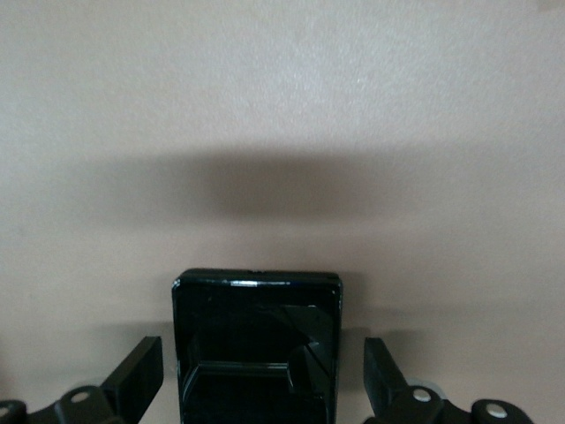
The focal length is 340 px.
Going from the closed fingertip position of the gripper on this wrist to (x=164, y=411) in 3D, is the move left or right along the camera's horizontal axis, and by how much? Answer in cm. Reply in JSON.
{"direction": "left", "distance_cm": 4.8}

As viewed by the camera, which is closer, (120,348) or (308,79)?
(308,79)

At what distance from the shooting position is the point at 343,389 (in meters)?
0.157

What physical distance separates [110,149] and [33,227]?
0.164 feet

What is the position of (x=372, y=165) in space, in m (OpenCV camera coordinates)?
(0.034, -0.019, 0.132)

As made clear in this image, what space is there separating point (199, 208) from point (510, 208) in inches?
4.85

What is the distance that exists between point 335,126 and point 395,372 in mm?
91

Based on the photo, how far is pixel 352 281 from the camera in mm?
144

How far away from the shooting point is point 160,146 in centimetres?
13.3

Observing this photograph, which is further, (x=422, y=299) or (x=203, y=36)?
(x=422, y=299)

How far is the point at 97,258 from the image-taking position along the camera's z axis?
0.146 meters

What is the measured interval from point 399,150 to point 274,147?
48 millimetres

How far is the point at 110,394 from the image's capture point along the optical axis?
0.112 metres

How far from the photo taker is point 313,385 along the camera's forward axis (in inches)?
5.61

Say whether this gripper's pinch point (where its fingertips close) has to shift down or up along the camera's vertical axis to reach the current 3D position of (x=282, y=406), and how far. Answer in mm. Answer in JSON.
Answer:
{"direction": "down", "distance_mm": 19}

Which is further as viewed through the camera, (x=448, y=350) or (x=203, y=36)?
(x=448, y=350)

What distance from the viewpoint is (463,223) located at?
136 millimetres

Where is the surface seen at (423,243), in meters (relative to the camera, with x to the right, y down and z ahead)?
(0.056, 0.011, 0.138)

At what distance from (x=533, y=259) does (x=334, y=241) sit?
0.081 metres

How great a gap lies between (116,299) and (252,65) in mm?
114

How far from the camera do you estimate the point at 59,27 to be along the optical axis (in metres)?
0.124

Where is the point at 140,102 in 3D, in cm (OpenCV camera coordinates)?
(-5.5, -4.3, 13.0)

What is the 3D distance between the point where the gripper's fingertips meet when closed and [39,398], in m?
0.113

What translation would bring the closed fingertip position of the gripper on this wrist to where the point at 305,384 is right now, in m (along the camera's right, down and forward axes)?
(0.019, 0.008, -0.022)

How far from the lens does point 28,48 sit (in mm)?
127
